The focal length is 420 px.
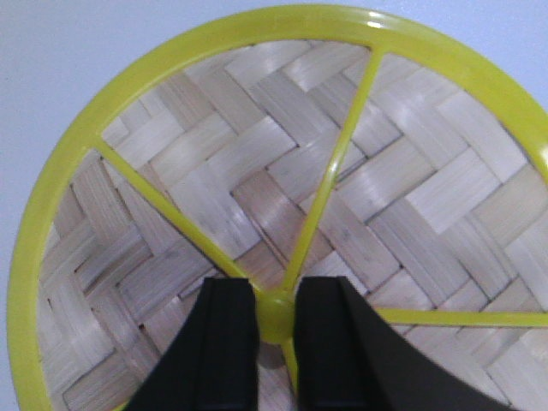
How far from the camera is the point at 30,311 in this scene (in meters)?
0.151

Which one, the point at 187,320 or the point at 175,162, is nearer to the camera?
the point at 187,320

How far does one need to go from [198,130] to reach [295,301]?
3.47 inches

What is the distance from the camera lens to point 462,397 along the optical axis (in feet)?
0.218

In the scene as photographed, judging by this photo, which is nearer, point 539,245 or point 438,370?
point 438,370

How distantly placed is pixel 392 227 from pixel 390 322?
3.3 centimetres

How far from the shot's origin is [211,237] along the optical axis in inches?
6.03

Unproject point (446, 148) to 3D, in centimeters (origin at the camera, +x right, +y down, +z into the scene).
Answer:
(6.6, -1.8, 16.1)

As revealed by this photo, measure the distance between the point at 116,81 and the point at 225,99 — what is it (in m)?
0.044

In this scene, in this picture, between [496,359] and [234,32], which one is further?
[234,32]

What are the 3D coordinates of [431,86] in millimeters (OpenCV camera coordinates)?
(63, -43, 168)

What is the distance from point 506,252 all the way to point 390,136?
0.057 meters

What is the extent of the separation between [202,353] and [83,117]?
11.7cm

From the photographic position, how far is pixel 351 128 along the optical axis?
0.536ft

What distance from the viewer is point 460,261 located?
0.484 feet

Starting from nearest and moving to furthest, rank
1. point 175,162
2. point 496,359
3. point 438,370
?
1. point 438,370
2. point 496,359
3. point 175,162

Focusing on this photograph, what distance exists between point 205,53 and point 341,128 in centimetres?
6.4

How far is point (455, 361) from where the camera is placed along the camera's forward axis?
138mm

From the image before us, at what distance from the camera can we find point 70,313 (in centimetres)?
15.2

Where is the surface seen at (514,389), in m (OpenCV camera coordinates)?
(0.077, 0.062, 0.135)

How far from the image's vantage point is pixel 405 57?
0.171 m

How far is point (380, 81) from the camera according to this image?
0.169m

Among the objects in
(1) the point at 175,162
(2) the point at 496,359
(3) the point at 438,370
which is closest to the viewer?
(3) the point at 438,370
